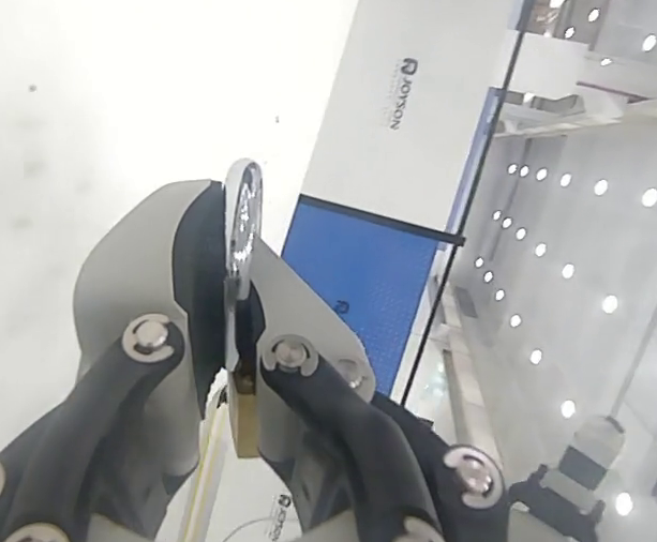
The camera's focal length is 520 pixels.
How far from the camera would you say the point at (211, 12) is? Measure in centimetres.
roughly 22.1 cm
How far from the camera would you say the point at (178, 437) is? Measure in centimetres.
roughly 9.2 cm
How far from the camera would you say the point at (611, 367) is? Measure in centimetres.
roughly 557.7 cm
How far from the camera would you say the point at (597, 369) is? Measure in centimetres.
roughly 572.8 cm
How far from the camera would you say the point at (387, 148) is? Measure in centimetres.
roughly 304.5 cm
How far from the camera would you say the point at (227, 51) is? Measure in centimetres.
roughly 25.9 cm
Range to the point at (292, 47)? Measure in centimetres.
roughly 38.4 cm
If I drew a straight line from the point at (178, 437) to the point at (292, 47), how long would it be? Measure in centimetres.
roughly 35.5 cm
